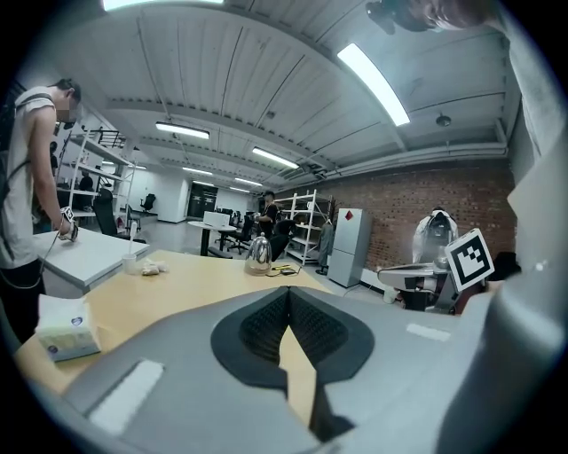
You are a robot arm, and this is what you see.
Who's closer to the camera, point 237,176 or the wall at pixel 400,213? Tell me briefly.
The wall at pixel 400,213 sits closer.
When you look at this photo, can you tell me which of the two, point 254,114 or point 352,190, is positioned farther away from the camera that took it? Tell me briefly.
It's point 352,190.
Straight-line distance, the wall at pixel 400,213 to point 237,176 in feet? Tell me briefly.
Around 17.1 ft, point to point.
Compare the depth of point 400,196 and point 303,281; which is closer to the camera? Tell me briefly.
Pretty sure it's point 303,281.
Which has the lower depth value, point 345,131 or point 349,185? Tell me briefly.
Should be point 345,131.
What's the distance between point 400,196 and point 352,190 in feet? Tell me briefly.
Around 3.8 ft.
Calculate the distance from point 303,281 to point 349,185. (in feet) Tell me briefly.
Best guess: 10.3 ft.
